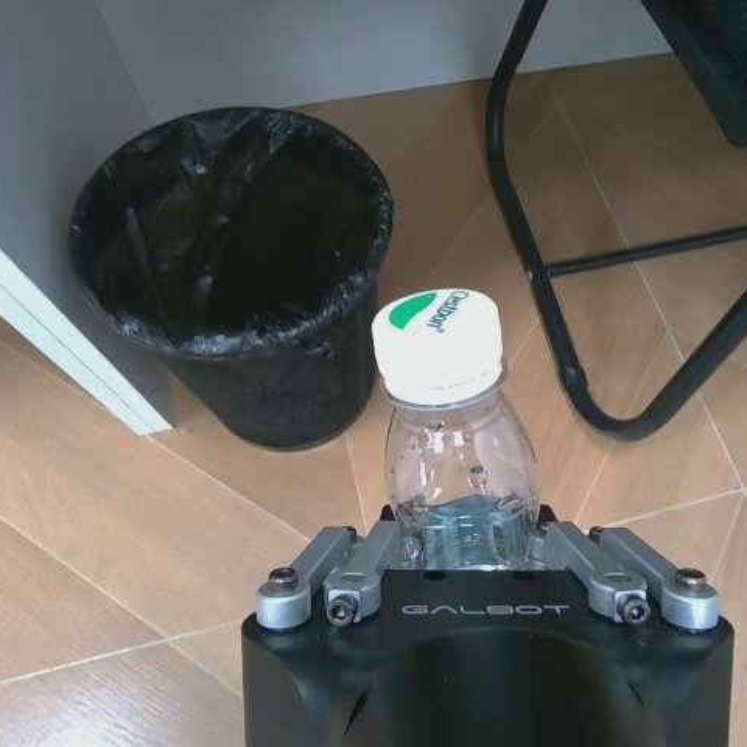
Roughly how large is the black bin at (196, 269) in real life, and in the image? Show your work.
Real size: about 22.6 cm
Endpoints: (70, 256), (375, 289)
Size in the image = sqrt((375 - 70)^2 + (289 - 256)^2) = 307 px
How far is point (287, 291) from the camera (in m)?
0.717
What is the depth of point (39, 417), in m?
0.679
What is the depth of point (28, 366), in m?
0.706
